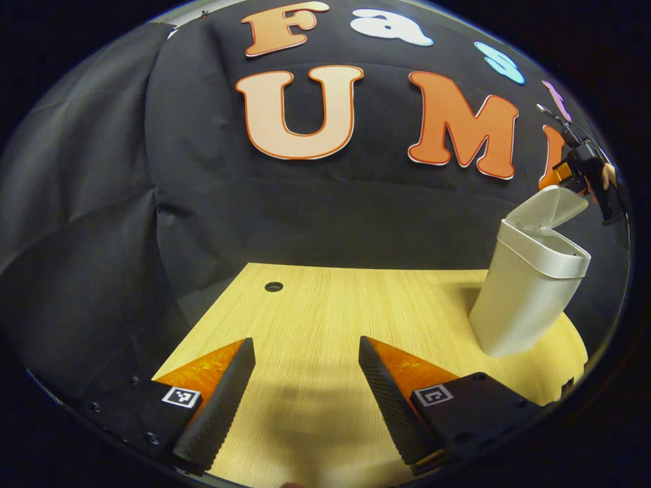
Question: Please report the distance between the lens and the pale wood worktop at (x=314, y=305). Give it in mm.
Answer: 495 mm

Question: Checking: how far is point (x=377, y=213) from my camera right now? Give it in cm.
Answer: 56.1 cm

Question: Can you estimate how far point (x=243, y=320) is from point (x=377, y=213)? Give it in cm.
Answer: 44.6 cm

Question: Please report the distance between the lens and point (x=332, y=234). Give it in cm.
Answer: 59.9 cm

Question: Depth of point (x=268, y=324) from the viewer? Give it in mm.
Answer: 421 mm

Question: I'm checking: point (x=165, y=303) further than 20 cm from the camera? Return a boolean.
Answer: True

